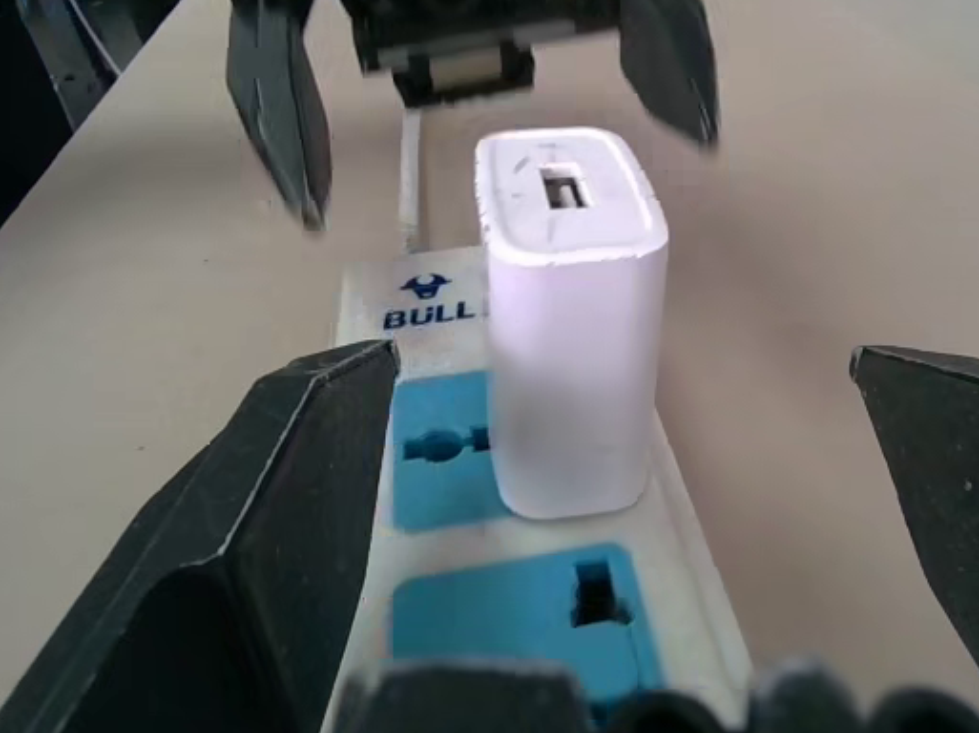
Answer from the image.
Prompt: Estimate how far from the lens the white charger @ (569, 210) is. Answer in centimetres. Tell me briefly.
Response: In camera coordinates, the white charger @ (569, 210) has a depth of 10.1 cm.

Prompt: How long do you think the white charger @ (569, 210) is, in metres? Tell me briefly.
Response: The estimated length of the white charger @ (569, 210) is 0.061 m.

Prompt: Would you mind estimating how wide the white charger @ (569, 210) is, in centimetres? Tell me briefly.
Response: From the image, the width of the white charger @ (569, 210) is estimated at 2.3 cm.

